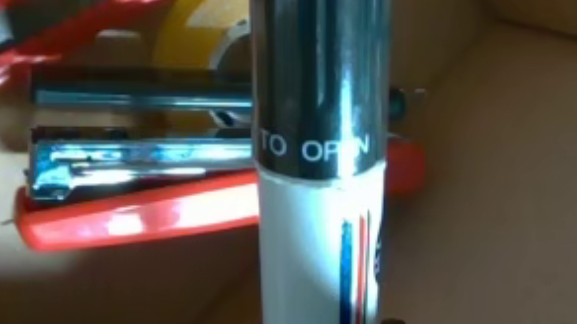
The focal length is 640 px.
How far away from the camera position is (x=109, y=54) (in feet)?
0.547

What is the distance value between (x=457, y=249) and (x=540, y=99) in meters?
0.052

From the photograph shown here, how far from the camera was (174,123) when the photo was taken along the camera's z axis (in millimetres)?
152

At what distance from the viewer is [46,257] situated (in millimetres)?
182

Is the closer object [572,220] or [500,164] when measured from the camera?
[572,220]

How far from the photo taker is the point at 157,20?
0.165 m

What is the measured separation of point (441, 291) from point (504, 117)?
0.057m

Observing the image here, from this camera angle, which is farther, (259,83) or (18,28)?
(18,28)

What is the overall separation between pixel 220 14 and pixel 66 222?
6.3cm

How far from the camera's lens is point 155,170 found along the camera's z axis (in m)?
0.149

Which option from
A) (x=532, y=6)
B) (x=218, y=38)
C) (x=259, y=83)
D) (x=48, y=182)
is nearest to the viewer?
(x=259, y=83)

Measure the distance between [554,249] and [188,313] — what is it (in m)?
0.114

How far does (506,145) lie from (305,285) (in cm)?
11.9

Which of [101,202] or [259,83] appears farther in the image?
[101,202]

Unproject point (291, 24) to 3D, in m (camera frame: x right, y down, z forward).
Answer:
(0.000, -0.014, 0.064)

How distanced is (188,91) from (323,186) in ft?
0.277

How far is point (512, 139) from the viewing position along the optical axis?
0.177 metres

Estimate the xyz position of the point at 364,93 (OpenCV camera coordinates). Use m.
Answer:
(0.008, -0.007, 0.066)

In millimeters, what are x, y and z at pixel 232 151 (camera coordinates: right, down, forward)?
(-13, -3, 154)

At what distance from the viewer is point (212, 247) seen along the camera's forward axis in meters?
0.203

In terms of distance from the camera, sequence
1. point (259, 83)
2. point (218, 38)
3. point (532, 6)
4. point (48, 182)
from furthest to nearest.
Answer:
point (532, 6) → point (218, 38) → point (48, 182) → point (259, 83)

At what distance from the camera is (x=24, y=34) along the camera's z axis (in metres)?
0.154

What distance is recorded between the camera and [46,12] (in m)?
0.155
